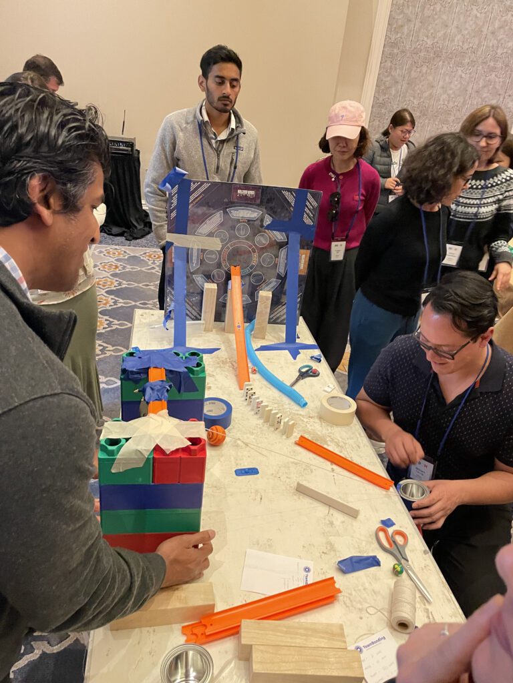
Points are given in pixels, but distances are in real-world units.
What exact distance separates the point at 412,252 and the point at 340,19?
154 inches

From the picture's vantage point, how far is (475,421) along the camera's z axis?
1371 mm

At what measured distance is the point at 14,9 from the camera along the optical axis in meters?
4.54

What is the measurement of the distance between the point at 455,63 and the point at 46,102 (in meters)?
5.38

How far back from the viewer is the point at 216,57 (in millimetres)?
2398

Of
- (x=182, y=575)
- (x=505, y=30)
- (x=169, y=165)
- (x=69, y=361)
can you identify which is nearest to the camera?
(x=182, y=575)

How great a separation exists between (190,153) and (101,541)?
2.14 meters

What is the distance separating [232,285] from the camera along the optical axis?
6.05ft

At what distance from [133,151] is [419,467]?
175 inches

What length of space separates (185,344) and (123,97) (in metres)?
4.24

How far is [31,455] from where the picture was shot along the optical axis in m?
0.53

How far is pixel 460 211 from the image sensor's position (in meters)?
2.54

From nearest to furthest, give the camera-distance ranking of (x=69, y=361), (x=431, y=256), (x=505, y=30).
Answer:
(x=69, y=361)
(x=431, y=256)
(x=505, y=30)

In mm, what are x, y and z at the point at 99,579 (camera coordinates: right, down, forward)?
(-222, 338, 686)

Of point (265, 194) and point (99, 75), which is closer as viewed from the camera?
point (265, 194)

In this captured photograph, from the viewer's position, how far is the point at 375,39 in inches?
190

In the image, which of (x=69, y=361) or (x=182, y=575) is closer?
(x=182, y=575)

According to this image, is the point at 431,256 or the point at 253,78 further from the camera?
the point at 253,78

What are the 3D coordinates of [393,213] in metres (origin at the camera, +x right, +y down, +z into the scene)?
(0.60, -0.56, 2.11)

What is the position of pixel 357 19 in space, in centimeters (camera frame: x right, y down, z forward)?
(102, -326, 489)

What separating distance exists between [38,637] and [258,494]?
978 millimetres

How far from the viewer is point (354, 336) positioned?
240 cm

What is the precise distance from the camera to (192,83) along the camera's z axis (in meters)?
4.98
